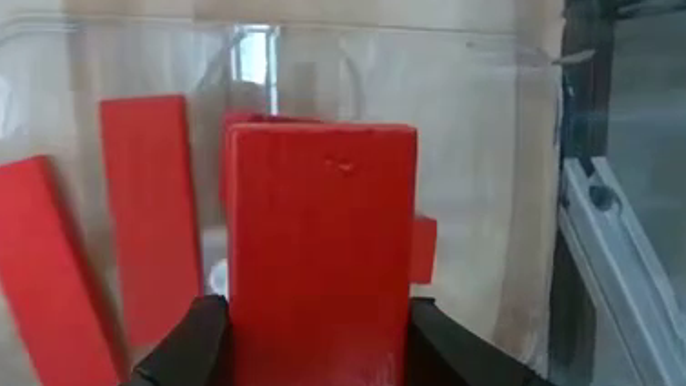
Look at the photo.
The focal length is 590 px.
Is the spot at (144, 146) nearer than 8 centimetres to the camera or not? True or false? False.
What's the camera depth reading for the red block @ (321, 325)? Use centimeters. The z-distance from the camera to the red block @ (321, 325) is 9.0 centimetres.
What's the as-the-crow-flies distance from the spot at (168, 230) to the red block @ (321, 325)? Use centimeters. Measured in 3D, the distance from the spot at (168, 230) to the red block @ (321, 325) is 12.9 centimetres.
